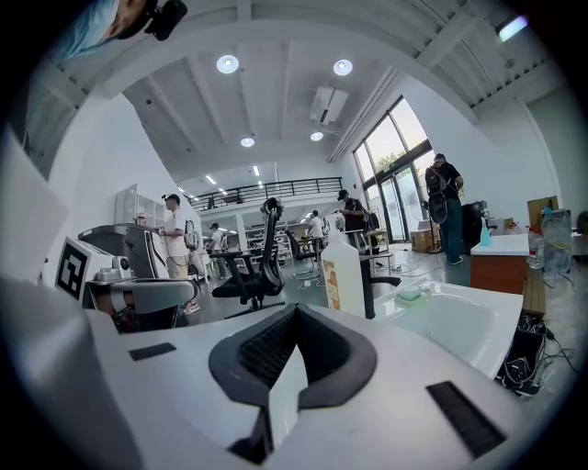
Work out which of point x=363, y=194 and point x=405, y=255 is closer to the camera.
Point x=405, y=255.
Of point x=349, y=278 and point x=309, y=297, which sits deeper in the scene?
Point x=309, y=297.
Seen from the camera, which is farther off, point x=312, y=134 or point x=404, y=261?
Point x=312, y=134.
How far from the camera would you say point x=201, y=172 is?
About 5.39 m.
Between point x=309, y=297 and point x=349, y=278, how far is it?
About 1.53 m.
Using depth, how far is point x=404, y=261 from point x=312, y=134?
About 5.51 m.
